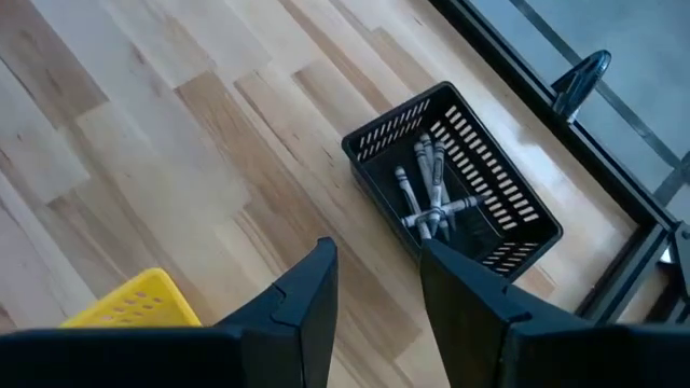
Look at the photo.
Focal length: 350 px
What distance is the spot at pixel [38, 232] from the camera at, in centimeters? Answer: 24.6
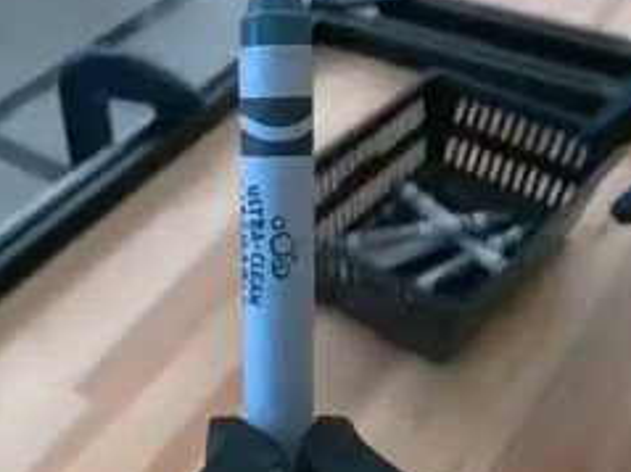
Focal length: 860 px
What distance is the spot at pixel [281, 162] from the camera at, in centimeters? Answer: 9.8
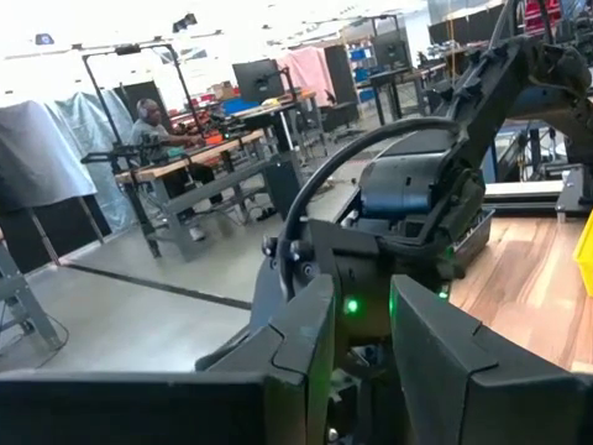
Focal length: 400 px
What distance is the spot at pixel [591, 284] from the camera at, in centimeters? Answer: 42.7
